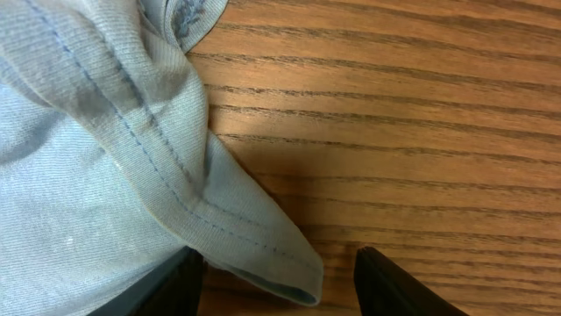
Query: For alignment with the fabric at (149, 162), what lateral step should the arm take?
[A] right by 37 mm
[B] left by 37 mm
Result: B
